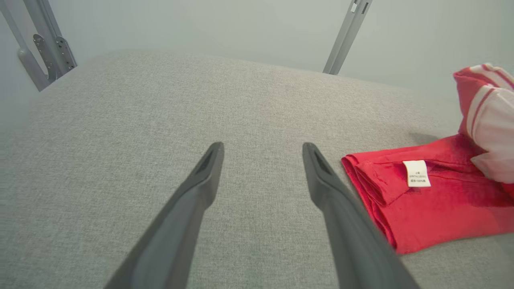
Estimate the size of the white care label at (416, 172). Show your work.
True size: about 3.0 cm
Endpoints: (414, 160), (419, 187)
Apparent size = sqrt((419 - 414)^2 + (187 - 160)^2) = 27 px
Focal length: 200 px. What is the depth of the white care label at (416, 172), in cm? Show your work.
Distance from the camera = focal length * true size / apparent size = 200 * 3.0 / 27 = 22.2 cm
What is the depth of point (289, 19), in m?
0.65
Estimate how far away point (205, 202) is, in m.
0.08
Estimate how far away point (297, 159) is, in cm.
23.8
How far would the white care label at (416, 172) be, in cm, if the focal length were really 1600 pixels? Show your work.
Distance from the camera = focal length * true size / apparent size = 1600 * 3.0 / 27 = 177.8 cm
